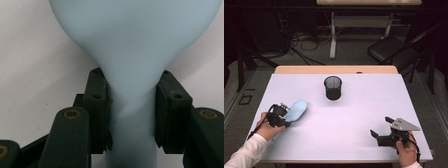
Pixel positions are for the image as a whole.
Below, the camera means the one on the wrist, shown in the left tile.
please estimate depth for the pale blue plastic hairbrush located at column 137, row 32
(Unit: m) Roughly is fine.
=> 0.07
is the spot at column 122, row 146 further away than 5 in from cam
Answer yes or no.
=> no
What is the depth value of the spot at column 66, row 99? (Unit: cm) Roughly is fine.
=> 12
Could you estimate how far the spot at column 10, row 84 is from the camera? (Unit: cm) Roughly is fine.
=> 12
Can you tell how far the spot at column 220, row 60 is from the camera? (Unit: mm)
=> 114
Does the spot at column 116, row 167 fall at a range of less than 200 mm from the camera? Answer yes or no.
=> yes
